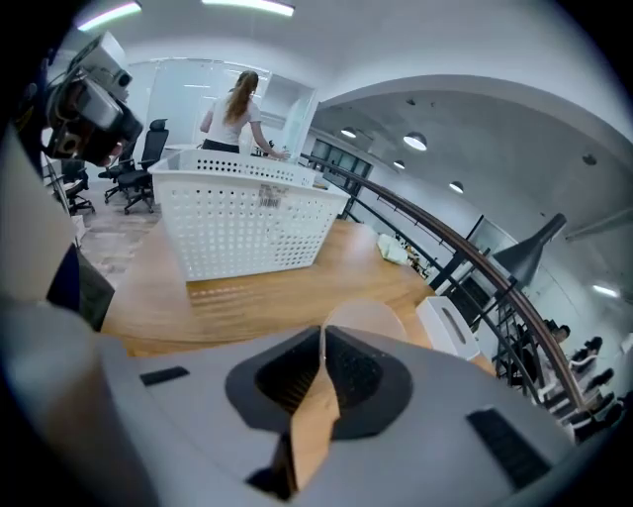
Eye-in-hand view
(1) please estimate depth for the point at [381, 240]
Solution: 69.2 centimetres.
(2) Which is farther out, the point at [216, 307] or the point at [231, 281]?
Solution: The point at [231, 281].
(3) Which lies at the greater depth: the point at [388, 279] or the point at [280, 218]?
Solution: The point at [388, 279].
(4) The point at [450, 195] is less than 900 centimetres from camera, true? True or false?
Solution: True.
